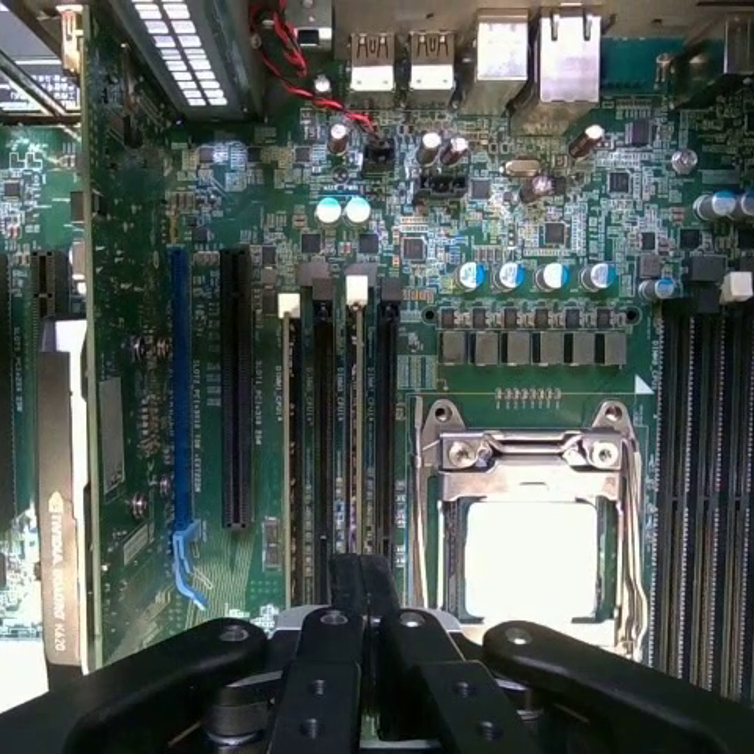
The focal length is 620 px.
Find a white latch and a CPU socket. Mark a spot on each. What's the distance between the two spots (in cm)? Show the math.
White latch: pixel (358, 291), depth ≈ 18.5 cm
CPU socket: pixel (538, 544), depth ≈ 20.0 cm
Difference across the image ≈ 9.9 cm
Depth difference = 20.0 - 18.5 = 1.5 cm
Total distance = sqrt(difference across the image^2 + depth difference^2) = sqrt(9.9^2 + 1.5^2) = 10.0 cm
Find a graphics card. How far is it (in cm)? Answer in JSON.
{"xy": [68, 520], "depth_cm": 13.8}
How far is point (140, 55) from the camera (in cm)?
15.5
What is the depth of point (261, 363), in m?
0.205
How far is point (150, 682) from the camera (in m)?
0.089
